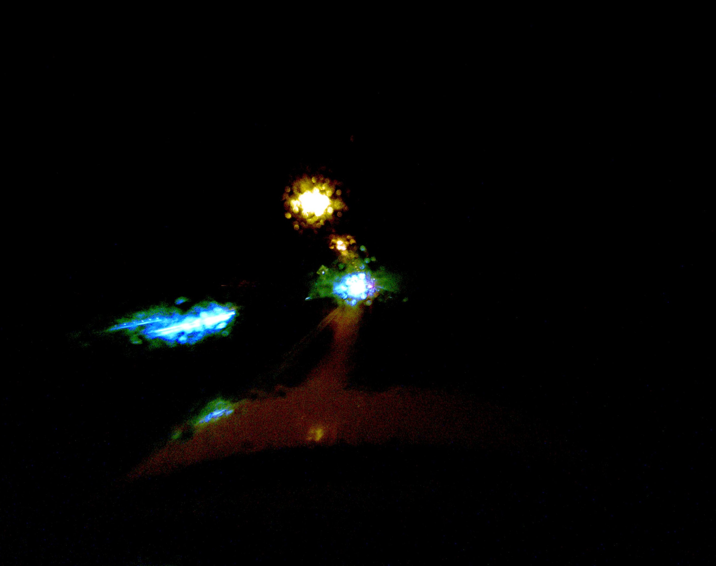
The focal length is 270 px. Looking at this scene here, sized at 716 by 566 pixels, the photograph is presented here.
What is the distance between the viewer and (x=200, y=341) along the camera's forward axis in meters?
5.53

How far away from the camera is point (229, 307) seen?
5875 millimetres

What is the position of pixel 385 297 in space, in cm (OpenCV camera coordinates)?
(221, 158, 2609)

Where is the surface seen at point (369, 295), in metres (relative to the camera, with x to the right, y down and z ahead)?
(0.91, 1.91, 37.33)

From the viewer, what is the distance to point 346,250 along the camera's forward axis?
27614 mm

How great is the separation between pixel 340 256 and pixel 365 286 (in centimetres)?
547

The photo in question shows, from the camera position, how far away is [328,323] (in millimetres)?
10072

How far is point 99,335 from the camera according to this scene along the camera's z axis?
673 cm

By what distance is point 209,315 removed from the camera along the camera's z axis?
18.5 ft

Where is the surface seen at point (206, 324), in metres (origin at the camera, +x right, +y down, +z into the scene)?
(-3.25, 0.88, 5.56)

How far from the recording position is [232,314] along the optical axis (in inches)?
233

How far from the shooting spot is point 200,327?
556cm

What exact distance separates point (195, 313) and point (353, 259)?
3329 cm

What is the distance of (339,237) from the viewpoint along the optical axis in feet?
69.0
